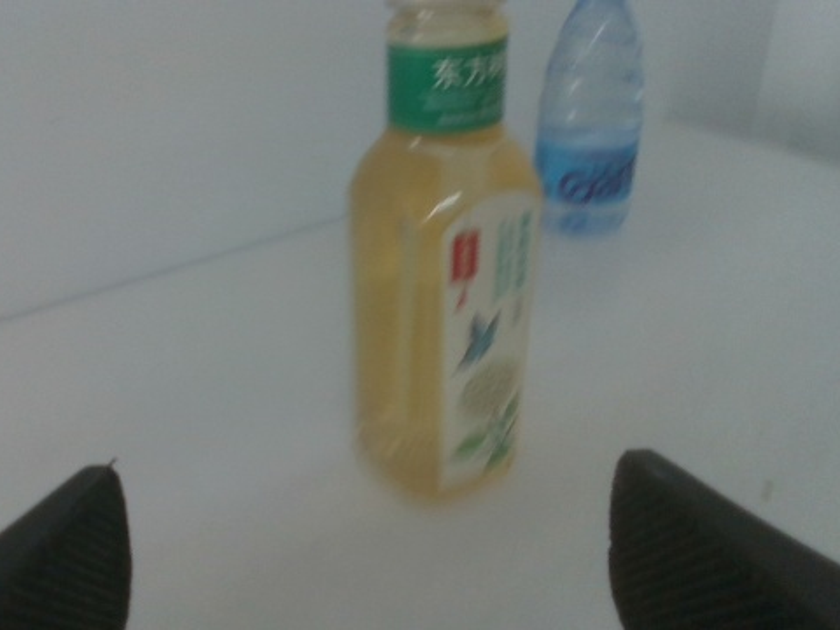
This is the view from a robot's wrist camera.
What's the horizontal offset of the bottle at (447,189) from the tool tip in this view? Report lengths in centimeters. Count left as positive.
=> -3.1
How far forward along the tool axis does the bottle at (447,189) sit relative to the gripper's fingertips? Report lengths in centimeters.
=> 15.4
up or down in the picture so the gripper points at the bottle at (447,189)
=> up
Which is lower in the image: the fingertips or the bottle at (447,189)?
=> the fingertips
